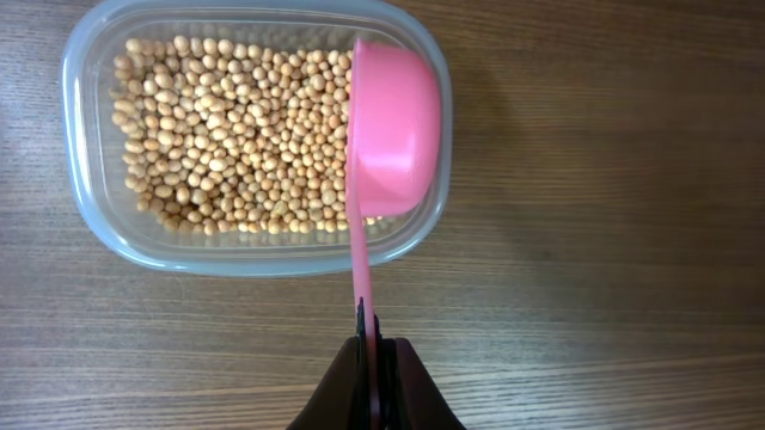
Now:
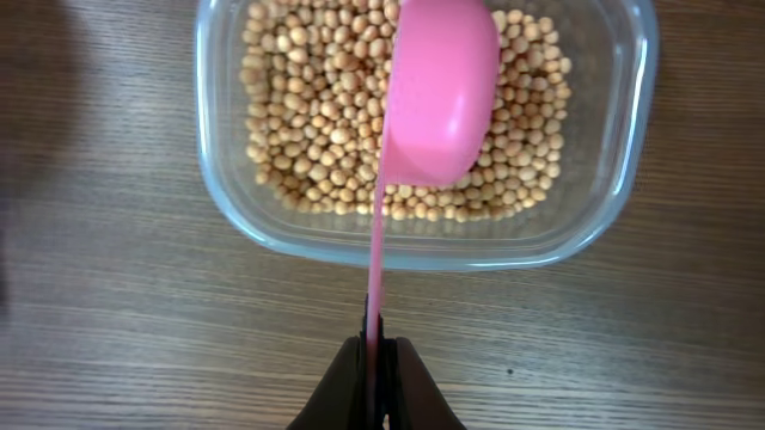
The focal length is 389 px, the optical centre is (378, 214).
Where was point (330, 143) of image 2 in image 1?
[209, 171]
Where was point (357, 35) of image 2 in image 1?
[222, 78]
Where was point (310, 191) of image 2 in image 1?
[191, 215]
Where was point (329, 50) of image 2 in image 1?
[197, 92]
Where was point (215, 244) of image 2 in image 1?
[115, 271]
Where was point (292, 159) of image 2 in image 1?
[172, 187]
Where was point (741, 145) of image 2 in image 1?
[568, 151]
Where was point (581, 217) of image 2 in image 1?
[416, 219]
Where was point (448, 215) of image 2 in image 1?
[319, 227]
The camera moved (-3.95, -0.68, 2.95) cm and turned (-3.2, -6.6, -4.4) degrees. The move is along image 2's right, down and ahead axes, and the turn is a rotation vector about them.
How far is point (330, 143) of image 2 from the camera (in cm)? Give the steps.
In image 1: (209, 171)
Lens distortion: small
Without the rotation = (209, 171) rotated by (3.2, 6.6, 4.4) degrees = (263, 140)
Parallax in x = 263 - 330 = -67 px
Pixels from centre = 263 - 378 = -115 px
Depth = (focal length · move right - pixels from centre · move ahead) / parallax = (389 · (-3.95) - (-115) · 2.95) / (-67) = (-1536.55 - (-339.25)) / (-67) = -1197.3 / (-67) = 17.9 cm
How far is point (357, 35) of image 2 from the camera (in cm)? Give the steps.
In image 1: (222, 78)
Lens distortion: small
Without the rotation = (222, 78) rotated by (3.2, 6.6, 4.4) degrees = (280, 49)
Parallax in x = 280 - 357 = -77 px
Pixels from centre = 280 - 378 = -98 px
Depth = (focal length · move right - pixels from centre · move ahead) / parallax = (389 · (-3.95) - (-98) · 2.95) / (-77) = (-1536.55 - (-289.1)) / (-77) = -1247.45 / (-77) = 16.2 cm
